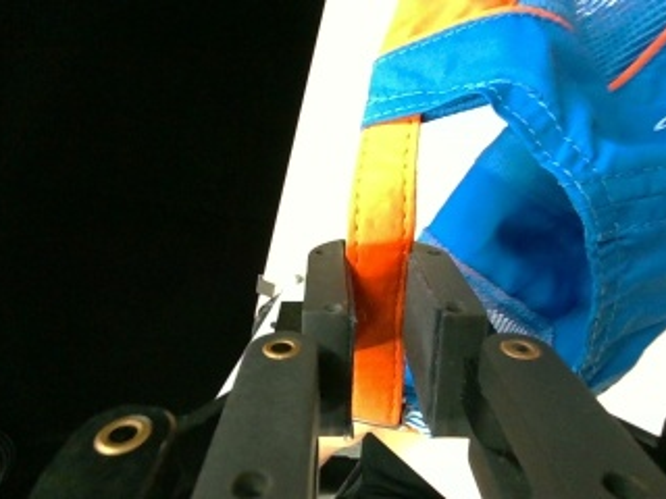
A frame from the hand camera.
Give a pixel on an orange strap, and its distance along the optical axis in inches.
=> [379, 281], 4.3 inches
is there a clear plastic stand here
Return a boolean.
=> False
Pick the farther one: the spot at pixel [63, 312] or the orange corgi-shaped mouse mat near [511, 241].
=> Orange corgi-shaped mouse mat not visible
